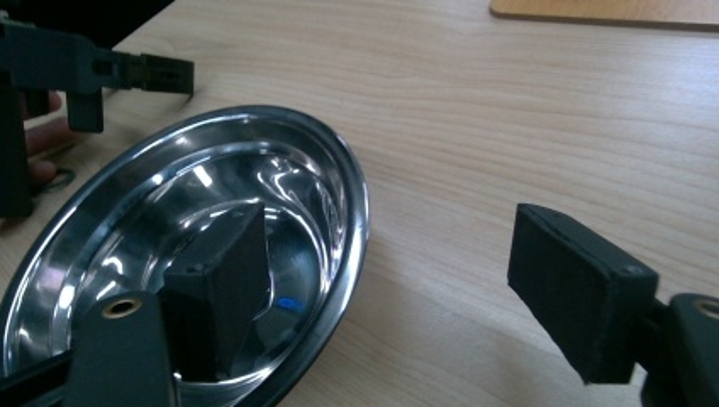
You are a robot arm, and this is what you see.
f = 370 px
<question>Locate the bowl and estimate the distance from the camera (centimeters). Format: JSON</question>
<answer>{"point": [128, 221], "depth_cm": 18}</answer>
<question>Point [78, 285] or point [245, 94], farther from camera? Format: JSON</question>
<answer>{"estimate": "point [245, 94]"}</answer>
